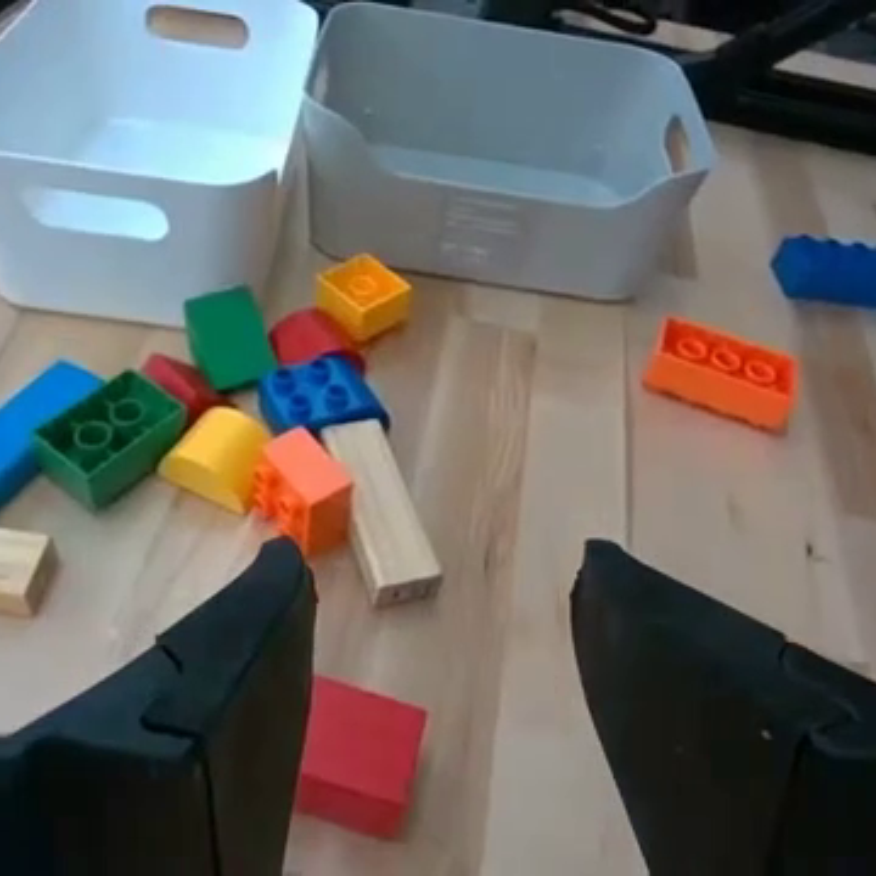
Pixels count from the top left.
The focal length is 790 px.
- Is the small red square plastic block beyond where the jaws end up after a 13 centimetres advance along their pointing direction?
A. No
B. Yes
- A
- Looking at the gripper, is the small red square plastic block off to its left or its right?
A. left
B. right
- A
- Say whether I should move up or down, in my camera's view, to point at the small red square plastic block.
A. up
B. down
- B
